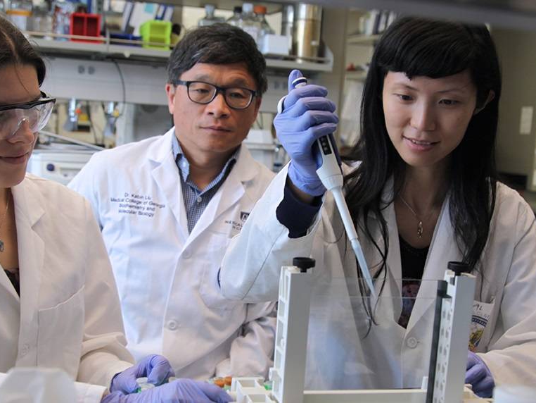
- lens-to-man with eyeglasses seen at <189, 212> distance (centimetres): 189
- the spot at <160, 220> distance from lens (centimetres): 186
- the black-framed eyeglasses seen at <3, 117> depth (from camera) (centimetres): 127
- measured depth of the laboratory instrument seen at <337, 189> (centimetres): 120
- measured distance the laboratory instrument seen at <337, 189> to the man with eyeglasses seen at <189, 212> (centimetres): 73
